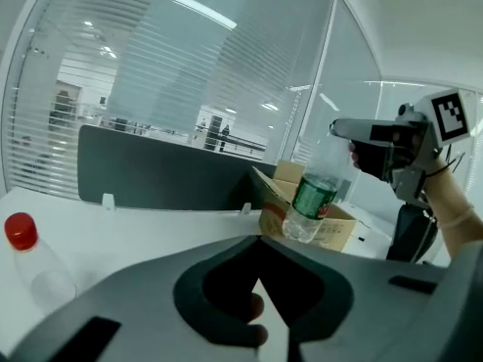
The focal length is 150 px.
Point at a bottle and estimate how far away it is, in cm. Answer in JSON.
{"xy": [327, 168], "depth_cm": 20.0}
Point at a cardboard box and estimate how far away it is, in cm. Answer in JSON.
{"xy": [333, 234], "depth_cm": 35.3}
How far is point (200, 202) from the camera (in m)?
0.540
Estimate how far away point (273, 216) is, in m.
0.489
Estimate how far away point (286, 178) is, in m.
0.619
